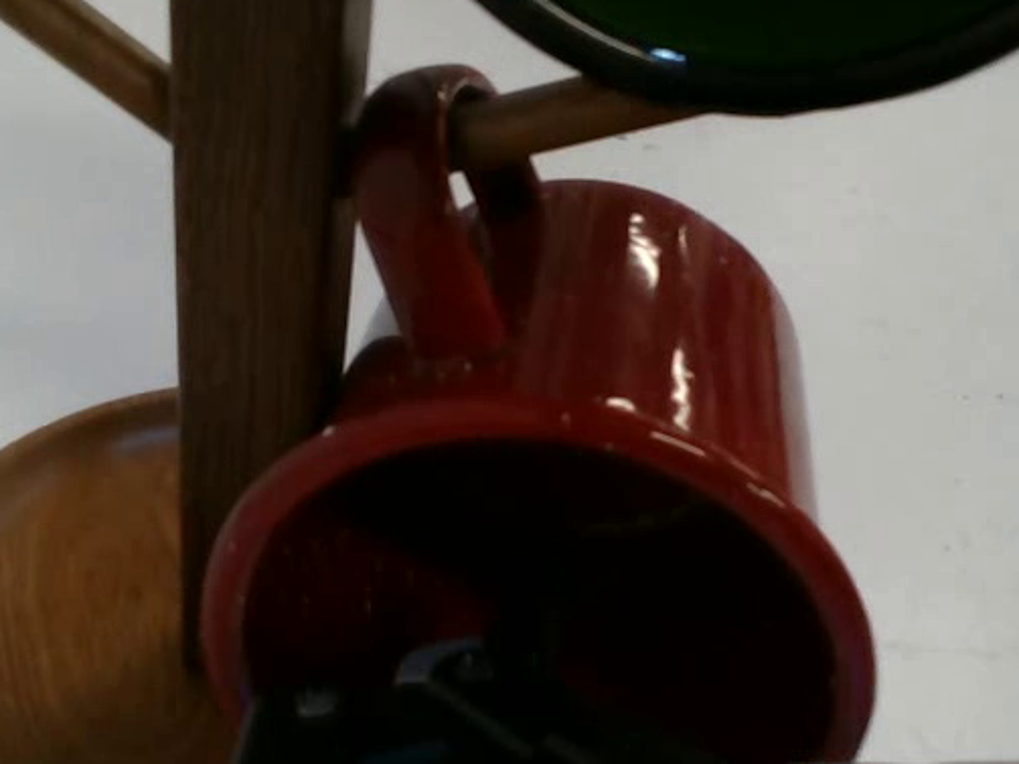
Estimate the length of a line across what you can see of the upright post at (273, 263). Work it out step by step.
Physical size ≈ 2.6 cm
Edge pixels: (176, 265), (349, 263)
Apparent size = √((349 - 176)² + (265 - 263)²) = 173 px
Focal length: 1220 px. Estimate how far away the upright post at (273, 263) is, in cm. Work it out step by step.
Depth = focal length · physical size / apparent size = 1220 · 2.6 / 173 = 18.3 cm
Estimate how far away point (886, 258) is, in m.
0.463
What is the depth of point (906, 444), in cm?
37.9
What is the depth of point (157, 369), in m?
0.343
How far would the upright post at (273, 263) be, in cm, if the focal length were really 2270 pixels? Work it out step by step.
Depth = focal length · physical size / apparent size = 2270 · 2.6 / 173 = 34.1 cm
